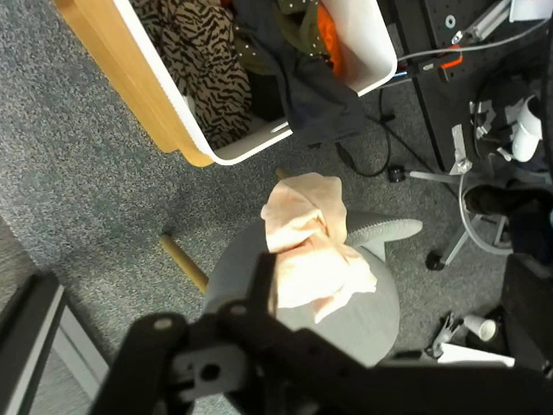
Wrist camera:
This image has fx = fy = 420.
Can you tell me whether pixel [212, 54] or pixel [468, 341] is closer to the camera? Answer: That's pixel [212, 54].
Tell me the distance from the viewpoint to pixel [162, 236]. Round it. Answer: Close to 126 cm.
Need the farther of pixel [22, 57] and pixel [506, 58] from the camera. Answer: I think pixel [22, 57].
Estimate how far from the lens pixel [375, 124] is. Round it. Answer: Its depth is about 145 cm.
